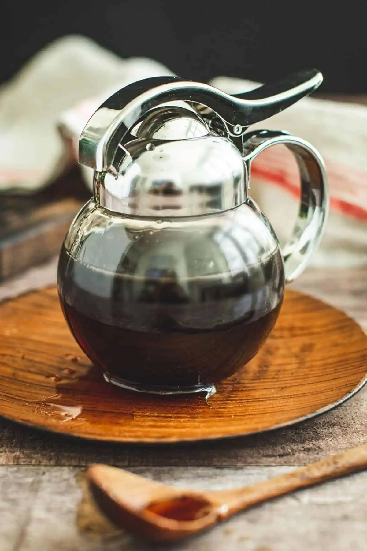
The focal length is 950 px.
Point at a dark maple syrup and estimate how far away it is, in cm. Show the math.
Position in the image: (168, 323)
Opposite edges: (65, 316), (272, 326)
Size in the image = √((272 − 65)² + (326 − 316)²) = 207 px
Real size ≈ 8.7 cm
Distance = focal length × real size / size in the image = 950 × 8.7 / 207 = 39.9 cm
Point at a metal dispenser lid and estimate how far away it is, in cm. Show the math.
Position in the image: (178, 144)
Opposite edges: (95, 173), (320, 82)
Size in the image = √((320 − 95)² + (173 − 82)²) = 243 px
Real size ≈ 10.0 cm
Distance = focal length × real size / size in the image = 950 × 10.0 / 243 = 39.1 cm
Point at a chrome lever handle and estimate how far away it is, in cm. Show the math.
Position in the image: (186, 91)
Opposite edges: (82, 132), (321, 81)
Size in the image = √((321 − 82)² + (132 − 81)²) = 244 px
Real size ≈ 10.1 cm
Distance = focal length × real size / size in the image = 950 × 10.1 / 244 = 39.3 cm
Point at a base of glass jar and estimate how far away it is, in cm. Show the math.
Position in the image: (161, 389)
Opposite edges: (104, 380), (216, 391)
Size in the image = √((216 − 104)² + (391 − 380)²) = 113 px
Real size ≈ 4.9 cm
Distance = focal length × real size / size in the image = 950 × 4.9 / 113 = 41.2 cm
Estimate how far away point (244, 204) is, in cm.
41.2
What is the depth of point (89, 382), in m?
0.429
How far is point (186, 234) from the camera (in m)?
0.388
